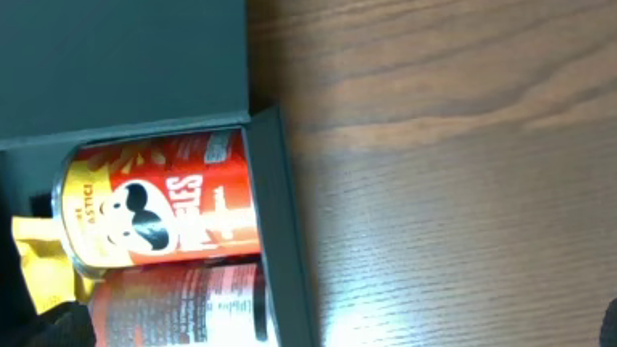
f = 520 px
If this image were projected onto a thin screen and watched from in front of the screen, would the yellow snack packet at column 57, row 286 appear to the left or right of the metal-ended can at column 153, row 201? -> Left.
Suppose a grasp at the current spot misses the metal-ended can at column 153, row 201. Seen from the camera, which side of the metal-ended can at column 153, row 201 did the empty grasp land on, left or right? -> Right.
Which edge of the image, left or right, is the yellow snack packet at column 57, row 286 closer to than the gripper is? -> Left.
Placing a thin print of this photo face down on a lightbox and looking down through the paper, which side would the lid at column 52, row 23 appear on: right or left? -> Right.
